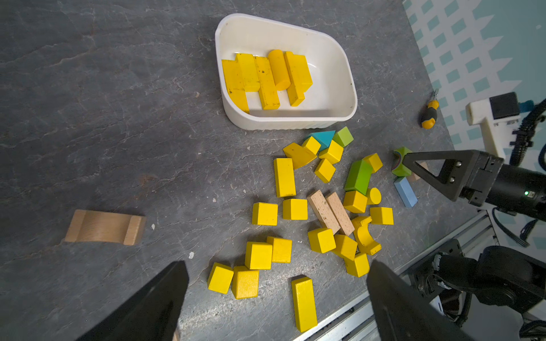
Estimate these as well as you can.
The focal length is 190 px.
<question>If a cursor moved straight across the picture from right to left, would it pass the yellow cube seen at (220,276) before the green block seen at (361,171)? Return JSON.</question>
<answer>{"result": "no"}</answer>
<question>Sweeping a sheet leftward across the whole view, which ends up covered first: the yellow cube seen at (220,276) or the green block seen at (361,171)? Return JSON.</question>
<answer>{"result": "the green block"}</answer>
